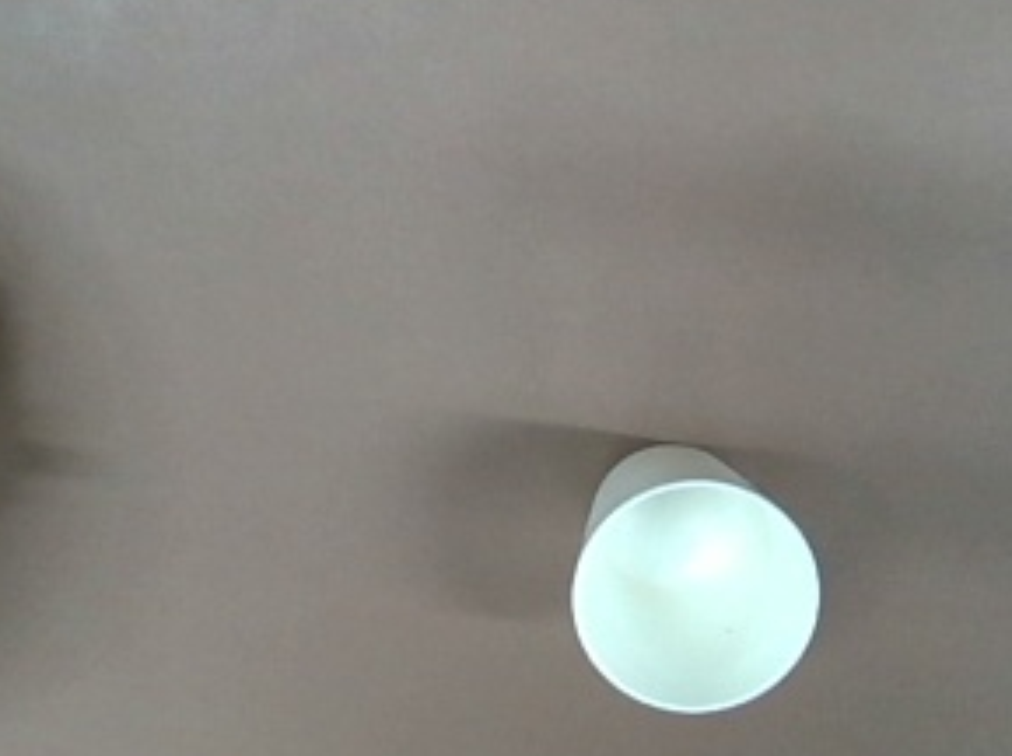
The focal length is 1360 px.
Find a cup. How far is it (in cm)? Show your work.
Position in the image: (695, 575)
Edges: (593, 510), (787, 672)
Size in the image = √((787 - 593)² + (672 - 510)²) = 253 px
Actual size ≈ 8.1 cm
Depth = focal length · actual size / size in the image = 1360 · 8.1 / 253 = 43.5 cm
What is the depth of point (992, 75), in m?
0.470
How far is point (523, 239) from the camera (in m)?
0.486
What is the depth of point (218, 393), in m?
0.500
